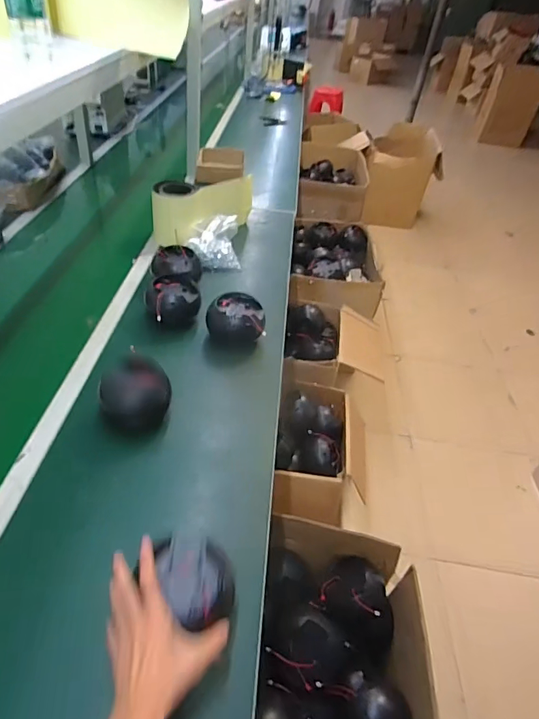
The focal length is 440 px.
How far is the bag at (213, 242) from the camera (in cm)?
126.4
